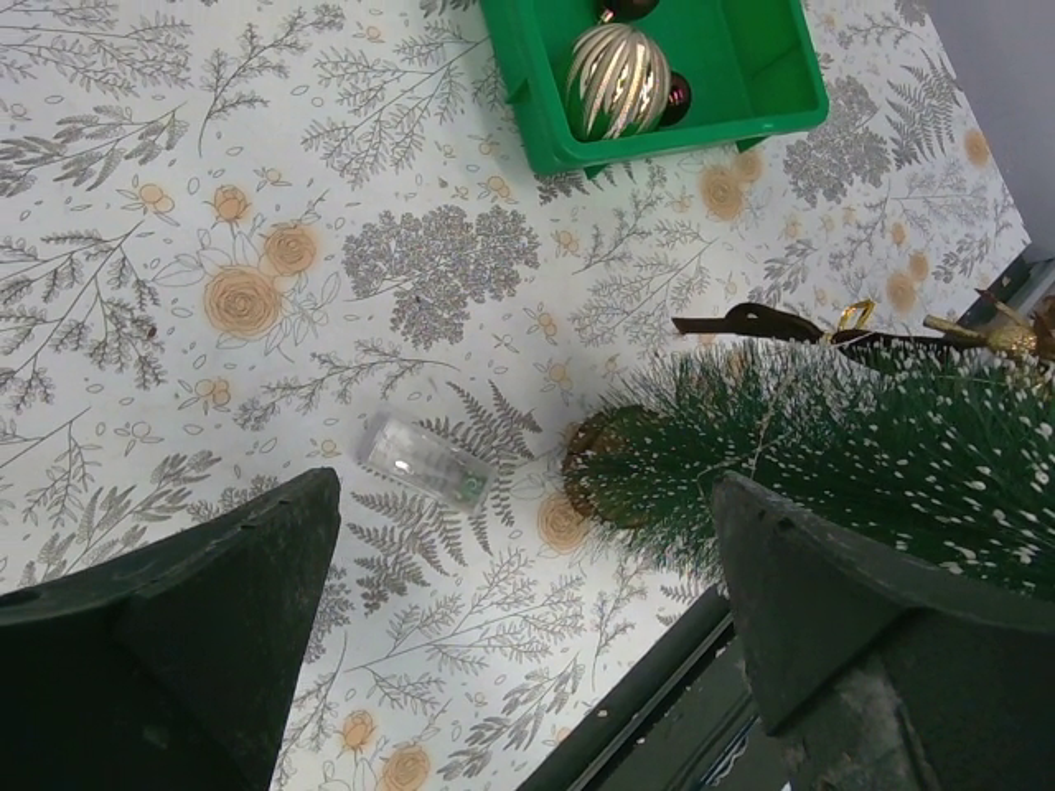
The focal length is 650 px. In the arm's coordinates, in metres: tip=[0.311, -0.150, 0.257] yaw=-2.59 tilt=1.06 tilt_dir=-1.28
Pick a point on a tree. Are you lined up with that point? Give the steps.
Tree: pixel (858, 445)
Going straight down, the gripper lands at: (346, 486)
Error right in the picture ≈ 0.114 m
Error up in the picture ≈ 0.013 m
Picture right, in the arm's axes = (cos(yaw), sin(yaw)) = (cos(-2.59), sin(-2.59)) = (-0.852, -0.524)
Picture up, in the arm's axes = (-sin(yaw), cos(yaw)) = (0.524, -0.852)
Move = error right × picture right + error up × picture up = 0.114 × (-0.852, -0.524) + 0.013 × (0.524, -0.852) = (-0.090, -0.071) m
Target = tip + move = (0.311, -0.150) + (-0.090, -0.071) = (0.221, -0.221) m
Length of the move = √((-0.090)² + (-0.071)²) = 0.115 m
Lined up (within 0.02 m)? 0.115 ≥ 0.02, so no
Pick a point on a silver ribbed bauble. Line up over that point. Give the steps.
Silver ribbed bauble: pixel (620, 79)
Going straight down, the gripper lands at: (346, 486)
Error right in the picture ≈ 0.138 m
Error up in the picture ≈ 0.246 m
Picture right, in the arm's axes = (cos(yaw), sin(yaw)) = (cos(-2.59), sin(-2.59)) = (-0.852, -0.524)
Picture up, in the arm's axes = (-sin(yaw), cos(yaw)) = (0.524, -0.852)
Move = error right × picture right + error up × picture up = 0.138 × (-0.852, -0.524) + 0.246 × (0.524, -0.852) = (0.011, -0.282) m
Target = tip + move = (0.311, -0.150) + (0.011, -0.282) = (0.322, -0.432) m
Length of the move = √(0.011² + (-0.282)²) = 0.282 m
Lined up to begin with (within 0.02 m)? 0.282 ≥ 0.02, so no
